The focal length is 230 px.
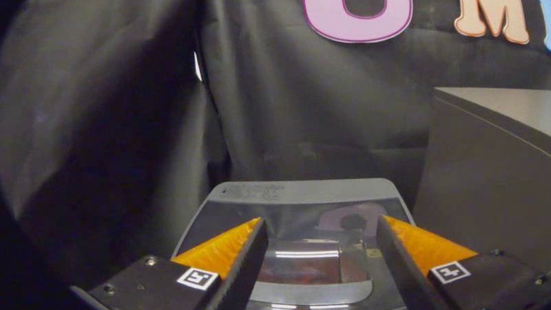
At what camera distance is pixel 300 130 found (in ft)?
1.313

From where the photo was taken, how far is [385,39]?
0.988 ft

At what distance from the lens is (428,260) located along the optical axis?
0.259ft

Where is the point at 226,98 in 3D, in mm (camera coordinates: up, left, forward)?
(112, 91, 385)

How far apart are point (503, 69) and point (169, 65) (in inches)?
27.04

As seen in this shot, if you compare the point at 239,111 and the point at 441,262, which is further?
the point at 239,111

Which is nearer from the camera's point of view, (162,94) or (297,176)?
(162,94)

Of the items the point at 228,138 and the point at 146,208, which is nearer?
the point at 146,208

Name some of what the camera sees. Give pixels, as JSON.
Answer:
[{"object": "small grey top-loading washing machine", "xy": [308, 192]}]

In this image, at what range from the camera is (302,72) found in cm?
35.0

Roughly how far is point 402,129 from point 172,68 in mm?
432

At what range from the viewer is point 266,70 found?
0.359m

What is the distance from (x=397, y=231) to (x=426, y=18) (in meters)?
0.420

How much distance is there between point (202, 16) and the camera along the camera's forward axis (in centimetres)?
32.2

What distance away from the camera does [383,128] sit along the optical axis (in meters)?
0.365

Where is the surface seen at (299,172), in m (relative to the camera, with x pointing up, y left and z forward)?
(-0.040, -0.045, 0.440)

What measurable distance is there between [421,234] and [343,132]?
30.0 cm

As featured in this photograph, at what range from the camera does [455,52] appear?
0.284 meters
